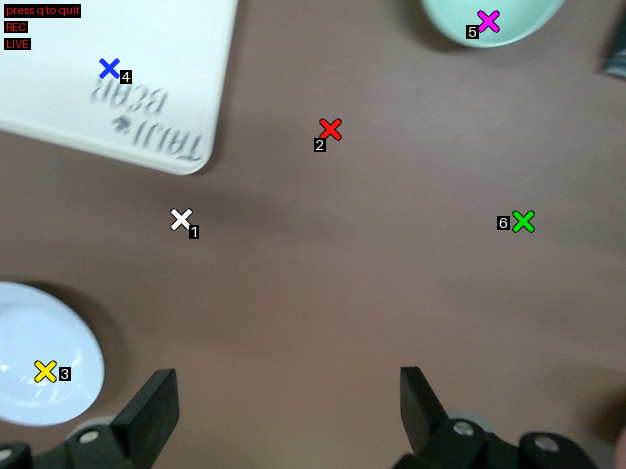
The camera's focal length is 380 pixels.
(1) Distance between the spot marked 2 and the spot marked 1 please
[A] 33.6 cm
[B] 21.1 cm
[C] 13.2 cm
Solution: B
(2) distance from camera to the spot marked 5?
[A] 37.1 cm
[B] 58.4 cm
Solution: A
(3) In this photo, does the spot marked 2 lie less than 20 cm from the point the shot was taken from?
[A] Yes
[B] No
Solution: B
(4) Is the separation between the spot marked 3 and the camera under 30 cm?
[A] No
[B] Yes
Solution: A
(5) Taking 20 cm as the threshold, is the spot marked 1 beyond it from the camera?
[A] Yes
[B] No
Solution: A
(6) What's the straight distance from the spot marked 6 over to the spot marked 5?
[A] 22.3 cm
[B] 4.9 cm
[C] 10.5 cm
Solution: A
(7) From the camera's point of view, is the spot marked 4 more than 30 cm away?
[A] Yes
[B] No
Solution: A
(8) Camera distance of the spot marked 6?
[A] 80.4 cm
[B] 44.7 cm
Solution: B
